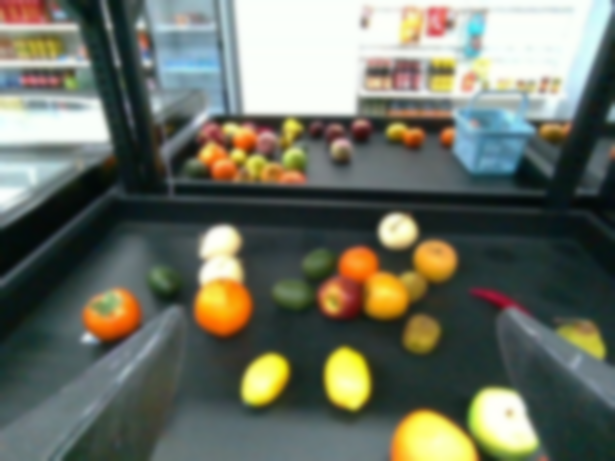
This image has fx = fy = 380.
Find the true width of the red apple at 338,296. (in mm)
78 mm

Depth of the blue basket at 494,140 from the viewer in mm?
1235 mm

